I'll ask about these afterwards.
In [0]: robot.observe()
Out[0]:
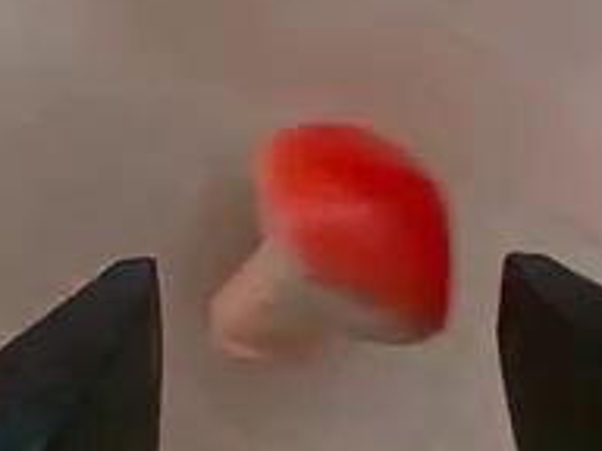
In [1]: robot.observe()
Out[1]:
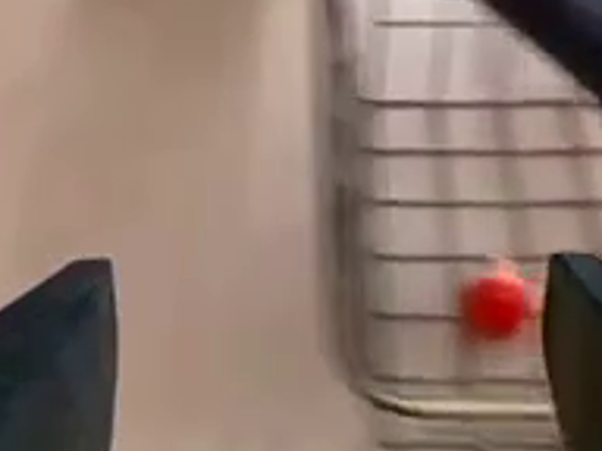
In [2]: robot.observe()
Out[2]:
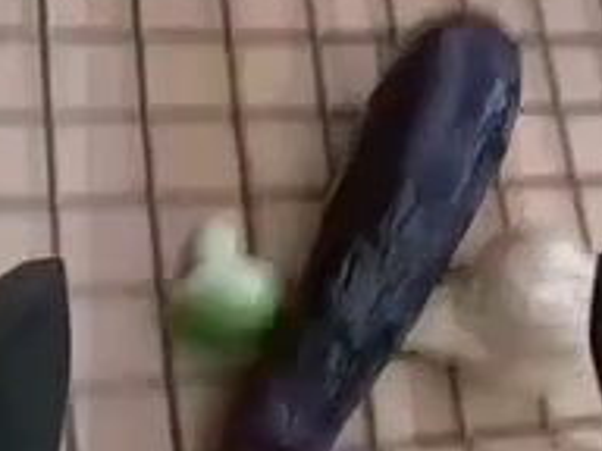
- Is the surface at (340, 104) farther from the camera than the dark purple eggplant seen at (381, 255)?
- Yes
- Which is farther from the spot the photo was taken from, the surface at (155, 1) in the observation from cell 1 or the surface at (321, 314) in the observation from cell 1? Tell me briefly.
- Farther: the surface at (155, 1) in the observation from cell 1
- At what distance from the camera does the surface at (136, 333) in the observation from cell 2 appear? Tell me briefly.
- Roughly 0.280 m.
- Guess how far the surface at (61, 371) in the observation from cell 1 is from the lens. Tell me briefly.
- I'd estimate 0.083 m.
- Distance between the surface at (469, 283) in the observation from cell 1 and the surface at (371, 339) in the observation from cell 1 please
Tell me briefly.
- Roughly 0.045 m.
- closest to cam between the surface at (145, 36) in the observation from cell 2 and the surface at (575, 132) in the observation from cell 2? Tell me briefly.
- The surface at (145, 36) in the observation from cell 2, it seems.
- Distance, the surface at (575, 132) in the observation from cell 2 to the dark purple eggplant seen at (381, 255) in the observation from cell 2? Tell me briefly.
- Best guess: 0.115 m.
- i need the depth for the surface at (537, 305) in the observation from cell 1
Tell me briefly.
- It's 0.404 m away.
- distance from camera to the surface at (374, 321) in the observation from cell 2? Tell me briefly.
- Maybe 0.270 m.
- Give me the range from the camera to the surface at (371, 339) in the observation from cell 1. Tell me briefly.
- It's 0.402 m away.
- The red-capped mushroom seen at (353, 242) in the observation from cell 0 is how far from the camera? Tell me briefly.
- About 0.125 m from the camera.
